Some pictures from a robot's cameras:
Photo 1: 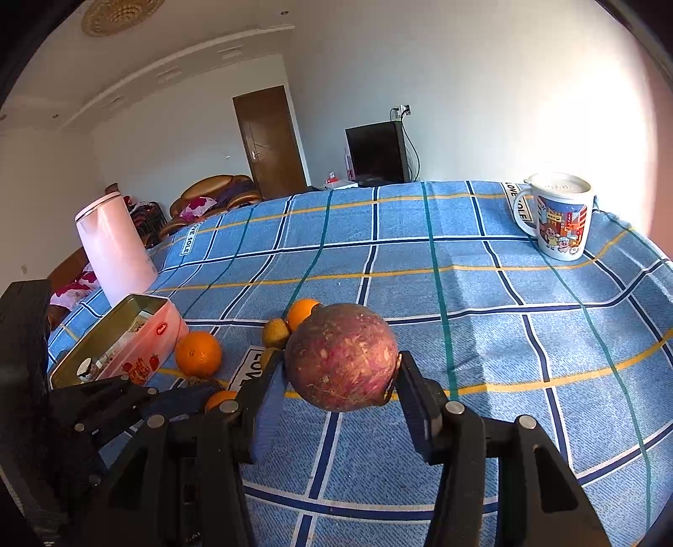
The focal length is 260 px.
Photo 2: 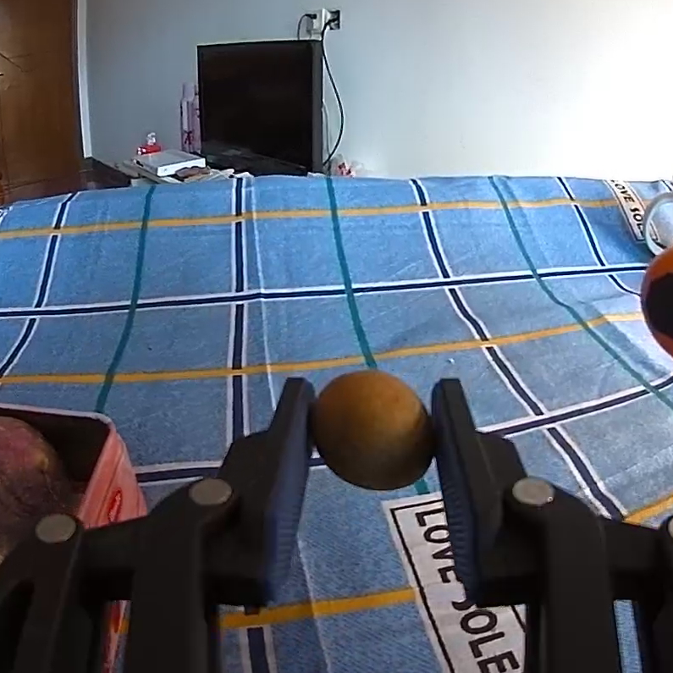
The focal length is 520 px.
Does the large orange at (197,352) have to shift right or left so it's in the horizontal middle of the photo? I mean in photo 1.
right
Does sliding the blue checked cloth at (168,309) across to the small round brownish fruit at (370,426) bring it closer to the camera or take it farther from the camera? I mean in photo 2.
closer
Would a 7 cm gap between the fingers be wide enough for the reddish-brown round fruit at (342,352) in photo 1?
yes
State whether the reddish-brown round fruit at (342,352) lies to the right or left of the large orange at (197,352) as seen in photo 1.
right
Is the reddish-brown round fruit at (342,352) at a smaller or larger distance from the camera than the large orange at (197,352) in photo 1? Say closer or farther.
closer
